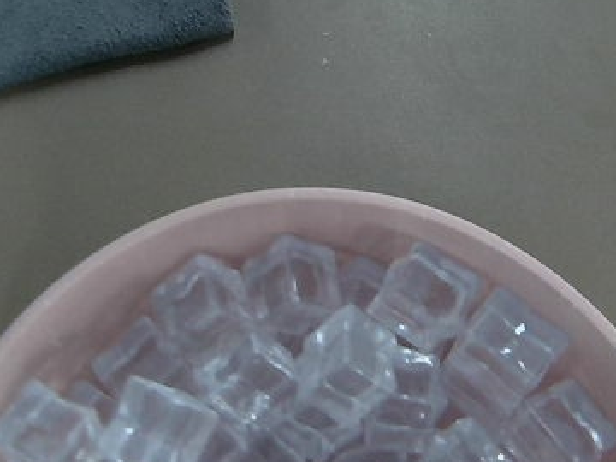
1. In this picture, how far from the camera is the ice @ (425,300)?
8.9 inches
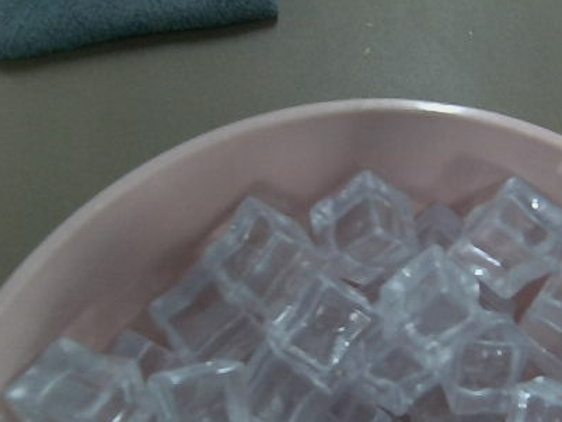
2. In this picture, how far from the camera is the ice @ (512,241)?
6.8 inches
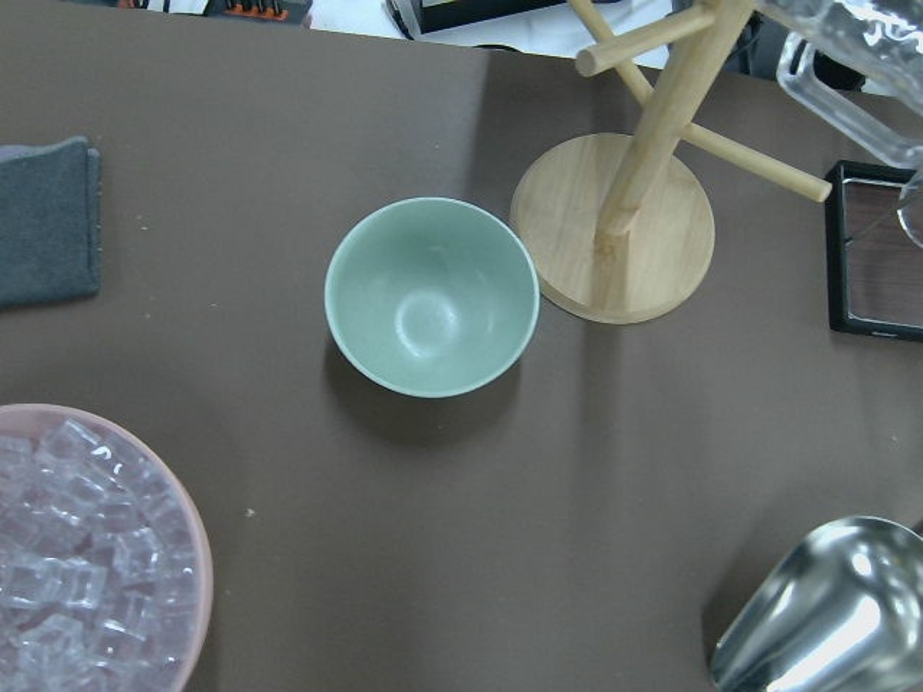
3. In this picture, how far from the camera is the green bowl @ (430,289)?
18.4 inches
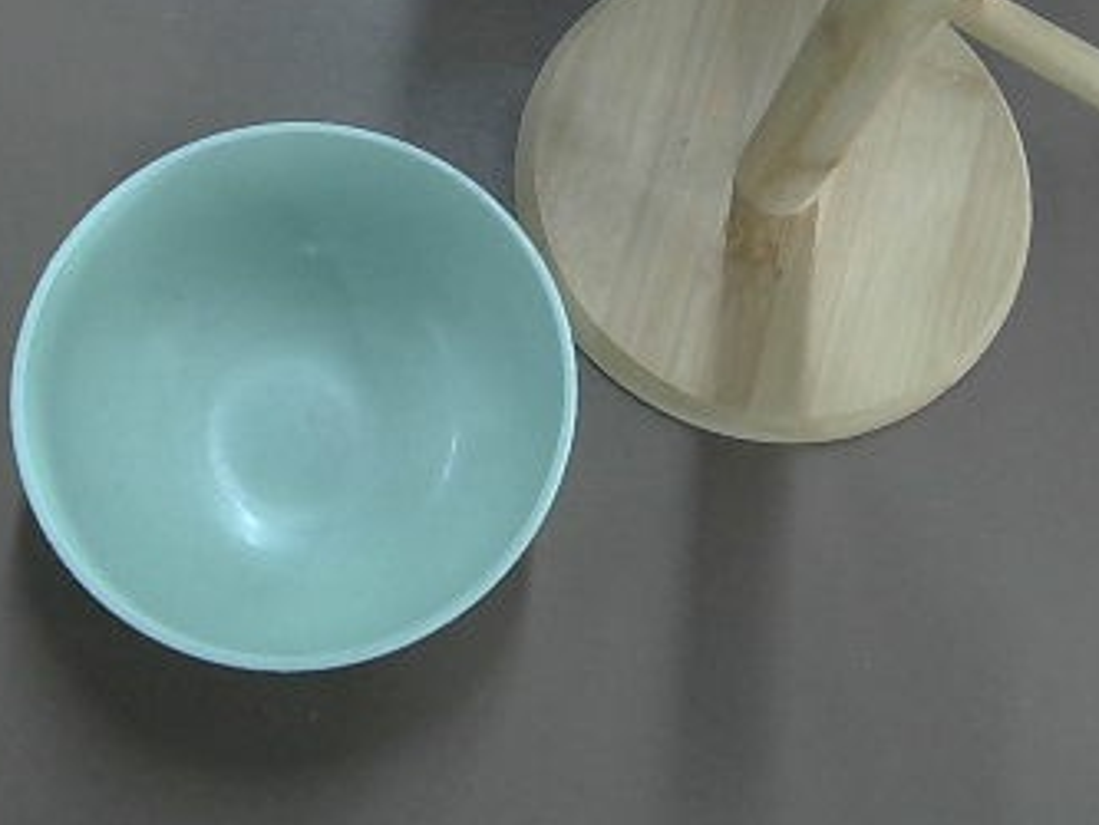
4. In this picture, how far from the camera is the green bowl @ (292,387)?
16.3 inches
